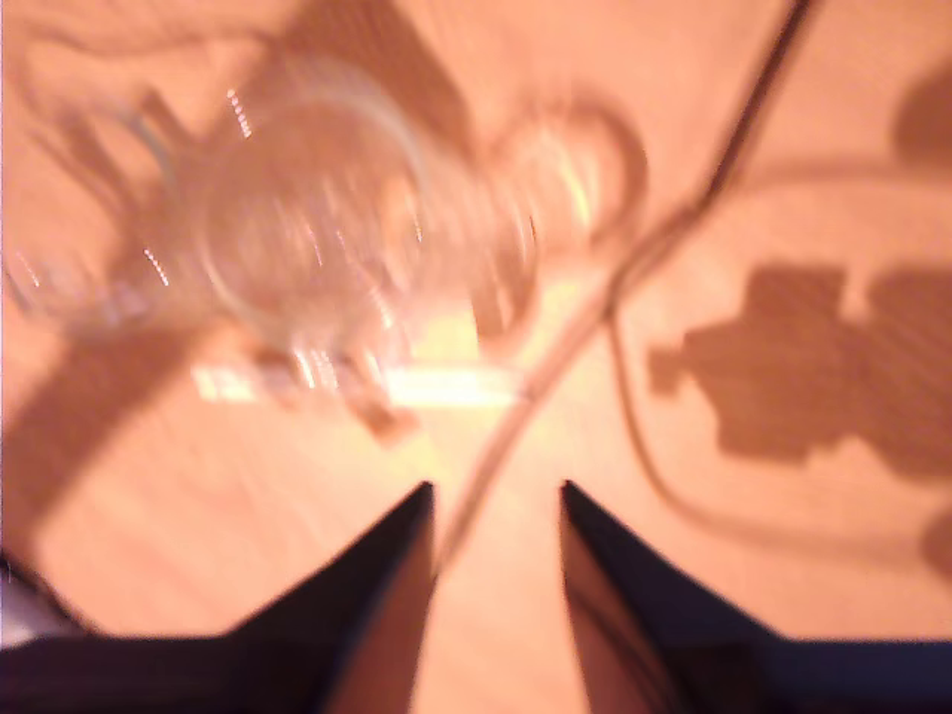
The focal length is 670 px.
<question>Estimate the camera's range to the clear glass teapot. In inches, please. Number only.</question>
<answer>11.2</answer>
